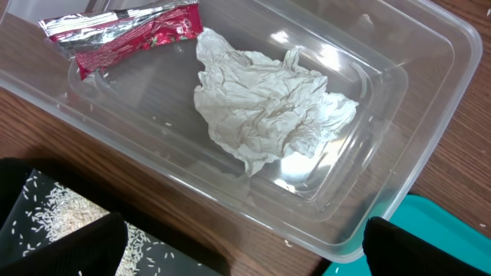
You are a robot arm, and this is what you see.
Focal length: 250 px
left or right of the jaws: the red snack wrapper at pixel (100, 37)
Confirmed: left.
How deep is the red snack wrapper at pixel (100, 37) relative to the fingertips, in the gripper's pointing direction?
Close to 16.2 cm.
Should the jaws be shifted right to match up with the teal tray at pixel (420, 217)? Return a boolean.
True
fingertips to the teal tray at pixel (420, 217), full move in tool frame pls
Go 19.6 cm right, 12.9 cm down and 14.0 cm forward.
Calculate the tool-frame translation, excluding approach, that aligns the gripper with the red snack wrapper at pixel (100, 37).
Shift 12.8 cm left and 5.7 cm up.
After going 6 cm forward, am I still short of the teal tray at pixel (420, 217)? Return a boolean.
True
